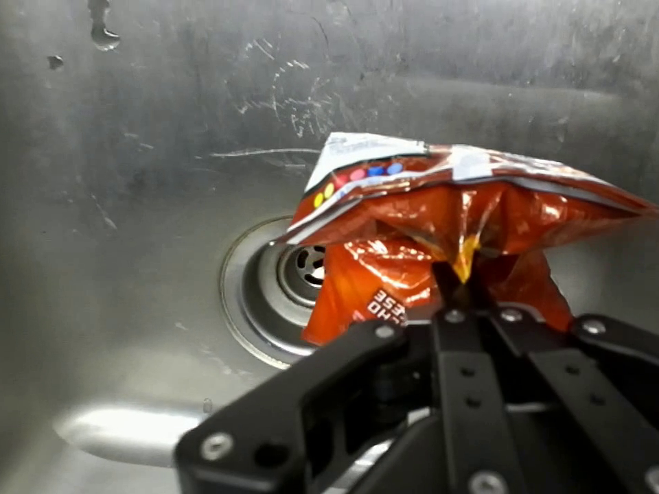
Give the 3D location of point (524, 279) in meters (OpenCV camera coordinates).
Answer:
(0.059, 0.010, 0.149)

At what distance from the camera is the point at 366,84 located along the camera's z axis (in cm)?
26.9

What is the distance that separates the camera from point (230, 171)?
0.30 m

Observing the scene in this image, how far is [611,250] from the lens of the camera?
26.6 cm

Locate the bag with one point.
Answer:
(394, 212)

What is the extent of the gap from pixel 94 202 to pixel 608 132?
0.986 feet

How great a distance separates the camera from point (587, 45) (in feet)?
0.80

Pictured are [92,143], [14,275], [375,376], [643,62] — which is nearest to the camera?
[375,376]

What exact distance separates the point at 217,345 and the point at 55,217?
0.431 ft

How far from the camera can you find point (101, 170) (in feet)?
1.02

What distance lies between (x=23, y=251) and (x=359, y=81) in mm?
236

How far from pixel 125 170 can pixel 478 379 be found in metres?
0.27

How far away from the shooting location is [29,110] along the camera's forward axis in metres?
0.30

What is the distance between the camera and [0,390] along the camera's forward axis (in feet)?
1.08

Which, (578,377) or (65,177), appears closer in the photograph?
(578,377)

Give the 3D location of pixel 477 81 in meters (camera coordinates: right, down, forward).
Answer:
(0.078, -0.088, 0.260)

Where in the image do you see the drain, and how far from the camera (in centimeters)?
(255,294), 35.8 centimeters

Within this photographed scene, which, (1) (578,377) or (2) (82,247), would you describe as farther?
(2) (82,247)

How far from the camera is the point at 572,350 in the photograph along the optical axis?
9.9 centimetres
